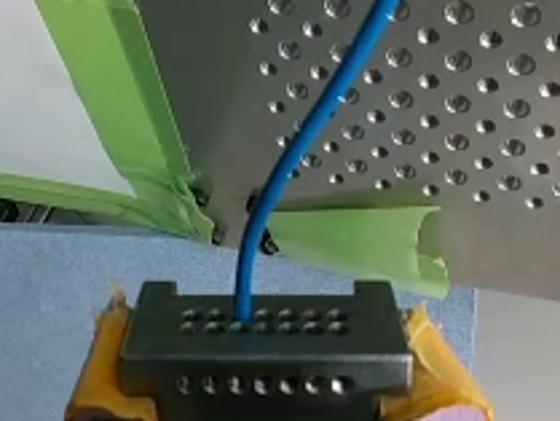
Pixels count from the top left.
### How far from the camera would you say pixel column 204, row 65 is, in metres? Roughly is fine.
approximately 0.32 metres

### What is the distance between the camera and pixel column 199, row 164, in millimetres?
approximately 372 millimetres

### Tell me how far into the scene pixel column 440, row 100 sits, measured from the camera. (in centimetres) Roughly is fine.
approximately 30 centimetres

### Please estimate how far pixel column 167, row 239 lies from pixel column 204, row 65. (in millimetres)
approximately 143 millimetres

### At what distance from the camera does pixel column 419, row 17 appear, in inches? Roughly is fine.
approximately 11 inches

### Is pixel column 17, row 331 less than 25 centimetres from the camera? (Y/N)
N

